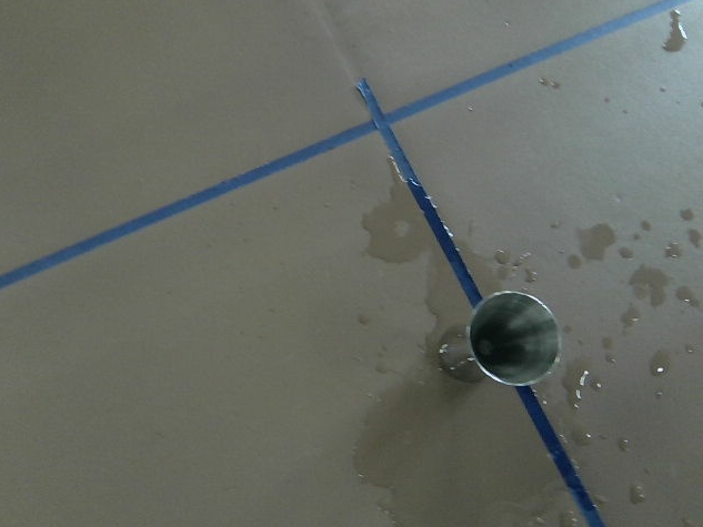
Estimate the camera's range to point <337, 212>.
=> 402 millimeters
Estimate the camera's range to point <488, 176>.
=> 410 millimeters
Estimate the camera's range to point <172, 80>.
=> 428 millimeters
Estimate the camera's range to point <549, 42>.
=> 439 millimeters
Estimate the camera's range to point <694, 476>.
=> 357 millimeters
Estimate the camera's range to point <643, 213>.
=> 403 millimeters
